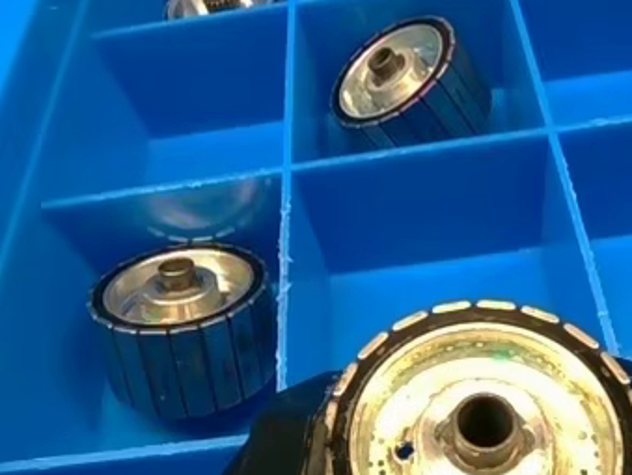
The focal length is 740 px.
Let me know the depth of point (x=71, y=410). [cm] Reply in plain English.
Close to 13.6 cm.
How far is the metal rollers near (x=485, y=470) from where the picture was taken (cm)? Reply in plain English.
Around 8.3 cm.
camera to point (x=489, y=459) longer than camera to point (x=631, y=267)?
no
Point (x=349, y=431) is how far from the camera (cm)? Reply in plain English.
Somewhere near 8.8 cm.
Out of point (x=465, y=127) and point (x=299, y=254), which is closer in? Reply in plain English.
That's point (x=299, y=254).
